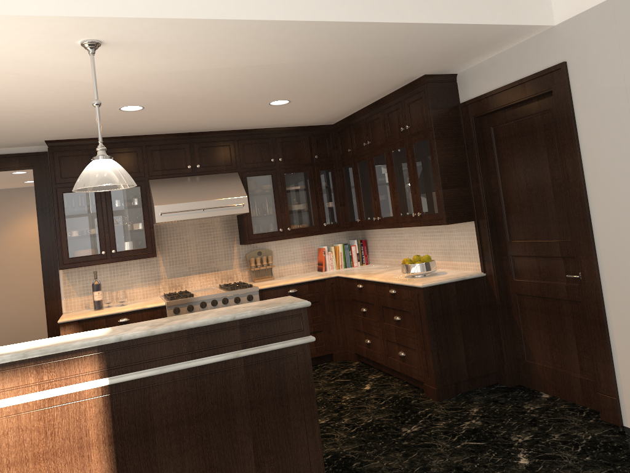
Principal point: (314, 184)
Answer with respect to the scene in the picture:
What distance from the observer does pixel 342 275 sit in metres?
5.70

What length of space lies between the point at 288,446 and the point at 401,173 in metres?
2.84

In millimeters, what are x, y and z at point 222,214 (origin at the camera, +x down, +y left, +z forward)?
(292, 936, 5491)

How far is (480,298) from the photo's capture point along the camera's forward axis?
14.7 ft

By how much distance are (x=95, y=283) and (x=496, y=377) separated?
12.3 ft

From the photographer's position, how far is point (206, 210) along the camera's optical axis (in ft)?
17.8

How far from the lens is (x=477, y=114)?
4.41m

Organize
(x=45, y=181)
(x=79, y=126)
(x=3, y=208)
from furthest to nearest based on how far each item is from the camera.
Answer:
(x=3, y=208) > (x=45, y=181) > (x=79, y=126)

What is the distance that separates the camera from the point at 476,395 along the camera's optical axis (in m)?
4.25

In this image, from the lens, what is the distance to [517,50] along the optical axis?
3.94 m

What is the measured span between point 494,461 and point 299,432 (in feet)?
3.97

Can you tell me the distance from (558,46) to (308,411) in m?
2.77

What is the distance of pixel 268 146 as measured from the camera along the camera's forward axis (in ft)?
19.9

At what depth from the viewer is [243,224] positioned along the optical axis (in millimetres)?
5865

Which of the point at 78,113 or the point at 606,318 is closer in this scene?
the point at 606,318

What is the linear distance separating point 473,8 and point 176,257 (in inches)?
157

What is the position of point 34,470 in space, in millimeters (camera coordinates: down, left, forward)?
(1242, 1224, 2368)

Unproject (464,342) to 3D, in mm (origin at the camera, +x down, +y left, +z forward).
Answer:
(1268, -1202, 4375)

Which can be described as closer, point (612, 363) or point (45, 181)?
point (612, 363)

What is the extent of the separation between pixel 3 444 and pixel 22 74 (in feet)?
6.73

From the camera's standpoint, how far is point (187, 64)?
346 centimetres

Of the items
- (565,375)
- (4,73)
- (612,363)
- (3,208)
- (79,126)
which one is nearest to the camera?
(4,73)

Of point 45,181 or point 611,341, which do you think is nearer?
point 611,341
